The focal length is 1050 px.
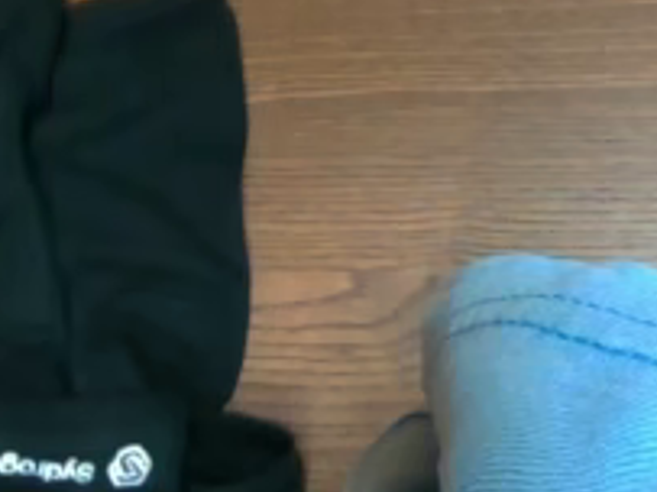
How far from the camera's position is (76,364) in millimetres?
485

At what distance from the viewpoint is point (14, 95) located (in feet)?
1.671

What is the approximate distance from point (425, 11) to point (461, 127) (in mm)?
64

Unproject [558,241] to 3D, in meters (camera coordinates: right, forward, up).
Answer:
(0.108, 0.485, 0.002)

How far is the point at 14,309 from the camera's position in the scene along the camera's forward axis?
0.495m

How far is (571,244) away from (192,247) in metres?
0.178

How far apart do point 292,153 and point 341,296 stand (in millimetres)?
75

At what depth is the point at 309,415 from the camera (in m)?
0.489

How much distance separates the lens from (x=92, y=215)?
0.502 meters

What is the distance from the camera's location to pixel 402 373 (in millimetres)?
485

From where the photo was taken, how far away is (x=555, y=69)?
50.4 cm

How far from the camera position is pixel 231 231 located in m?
0.510

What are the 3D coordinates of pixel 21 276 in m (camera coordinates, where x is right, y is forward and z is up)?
(-0.141, 0.496, -0.014)

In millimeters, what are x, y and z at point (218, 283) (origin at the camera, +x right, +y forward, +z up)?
(-51, 502, -18)

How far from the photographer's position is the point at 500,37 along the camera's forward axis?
0.513 m

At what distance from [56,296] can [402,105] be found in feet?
0.612
